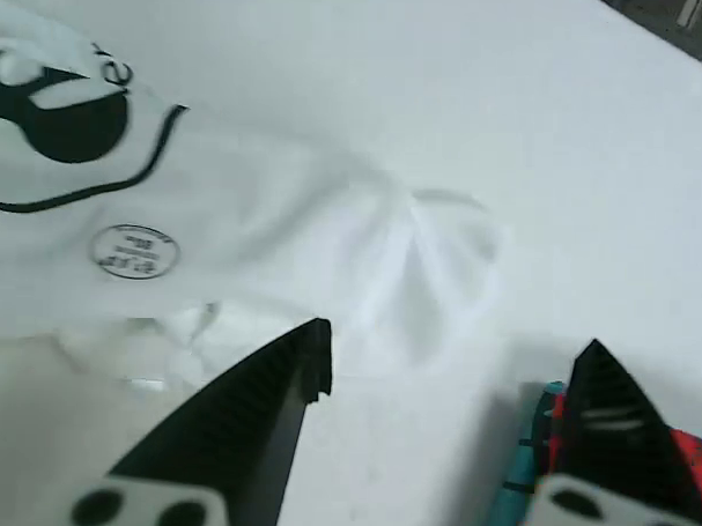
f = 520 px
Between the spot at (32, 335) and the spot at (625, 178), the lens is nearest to the spot at (32, 335).
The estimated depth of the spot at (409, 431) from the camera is 0.235 m.
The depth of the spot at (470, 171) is 0.248 m.
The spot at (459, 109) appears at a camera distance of 0.250 m.
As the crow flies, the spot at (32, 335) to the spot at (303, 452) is 0.123 m.
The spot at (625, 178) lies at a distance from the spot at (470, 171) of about 0.080 m.
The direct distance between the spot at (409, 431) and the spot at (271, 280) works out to 0.092 m.
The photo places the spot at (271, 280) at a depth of 0.232 m.
